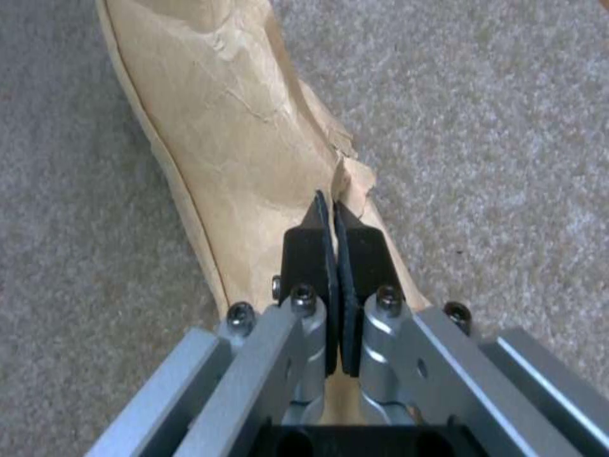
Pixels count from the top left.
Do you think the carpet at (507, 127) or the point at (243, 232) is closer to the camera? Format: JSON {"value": "point at (243, 232)"}
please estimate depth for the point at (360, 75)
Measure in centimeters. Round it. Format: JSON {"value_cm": 19}
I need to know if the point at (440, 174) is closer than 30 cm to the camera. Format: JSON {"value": true}
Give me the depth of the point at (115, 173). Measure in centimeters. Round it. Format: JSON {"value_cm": 17}
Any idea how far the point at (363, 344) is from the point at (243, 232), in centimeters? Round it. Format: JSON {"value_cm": 7}
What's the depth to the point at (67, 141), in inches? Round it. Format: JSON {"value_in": 7}
